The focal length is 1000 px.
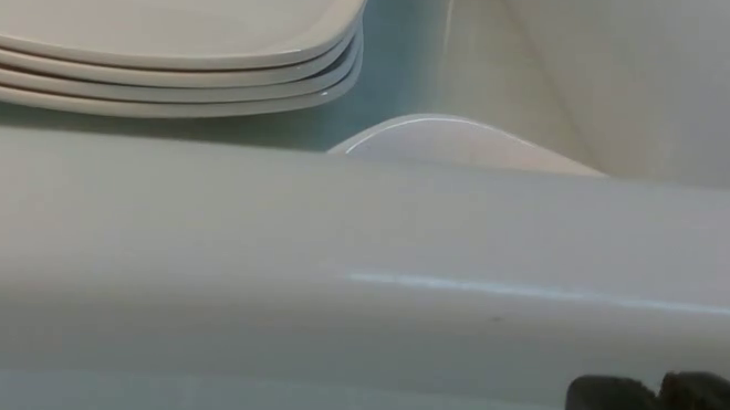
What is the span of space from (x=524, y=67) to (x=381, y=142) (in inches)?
7.89

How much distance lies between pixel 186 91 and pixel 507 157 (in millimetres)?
118

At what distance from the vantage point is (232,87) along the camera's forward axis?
1.192ft

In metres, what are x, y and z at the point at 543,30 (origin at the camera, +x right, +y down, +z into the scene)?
(0.088, -0.087, 0.506)

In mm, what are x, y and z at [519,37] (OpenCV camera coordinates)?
(80, -88, 532)

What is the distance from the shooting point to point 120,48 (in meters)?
0.352

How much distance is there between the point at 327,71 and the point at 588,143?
0.413 feet

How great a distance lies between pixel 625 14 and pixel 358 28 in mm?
110

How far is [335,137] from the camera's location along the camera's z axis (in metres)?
0.423

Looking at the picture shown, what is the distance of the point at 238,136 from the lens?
40.4 cm

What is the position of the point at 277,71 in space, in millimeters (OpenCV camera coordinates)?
(-32, -50, 367)

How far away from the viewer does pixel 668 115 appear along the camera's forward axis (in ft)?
1.263

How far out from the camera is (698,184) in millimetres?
361

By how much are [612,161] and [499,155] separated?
0.104m

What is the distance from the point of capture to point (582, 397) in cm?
11.4

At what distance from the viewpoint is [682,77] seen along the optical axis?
38.1cm

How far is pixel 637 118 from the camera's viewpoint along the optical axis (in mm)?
408

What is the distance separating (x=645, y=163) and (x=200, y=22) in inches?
7.31
